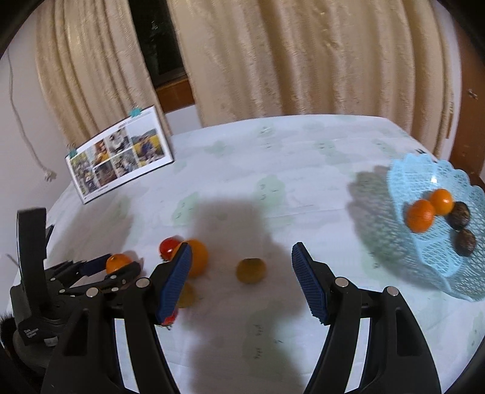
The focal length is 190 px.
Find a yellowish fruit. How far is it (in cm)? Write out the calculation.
Pixel: (251, 270)
Edge pixels: (236, 270), (266, 270)
Apparent size = 266 - 236 = 30 px
Actual size ~ 2.7 cm
Distance from the camera = focal length * actual size / apparent size = 190 * 2.7 / 30 = 17.1 cm
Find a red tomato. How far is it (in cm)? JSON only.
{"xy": [167, 245], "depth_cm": 19.4}
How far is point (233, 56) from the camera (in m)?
0.475
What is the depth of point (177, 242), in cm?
20.0
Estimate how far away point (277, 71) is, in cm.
55.7
